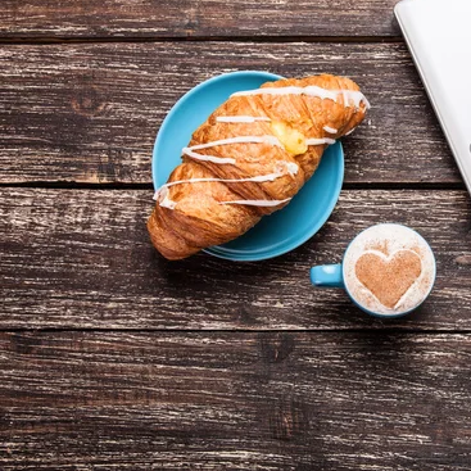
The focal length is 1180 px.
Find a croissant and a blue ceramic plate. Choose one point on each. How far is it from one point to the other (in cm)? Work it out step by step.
Croissant: at (250, 159), depth ~ 77.4 cm
Blue ceramic plate: at (276, 223), depth ~ 82.6 cm
Offset in the image plane ~ 4.4 cm
Depth offset = 82.6 - 77.4 = 5.2 cm
Straight-line distance = sqrt(offset in the image plane**2 + depth offset**2) = sqrt(4.4**2 + 5.2**2) = 6.8 cm
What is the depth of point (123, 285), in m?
0.840
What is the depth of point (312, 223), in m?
0.822
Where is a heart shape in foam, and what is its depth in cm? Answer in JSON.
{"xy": [389, 275], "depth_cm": 79.4}
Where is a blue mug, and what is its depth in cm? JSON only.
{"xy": [392, 275], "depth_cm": 79.4}
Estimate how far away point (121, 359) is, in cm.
83.8
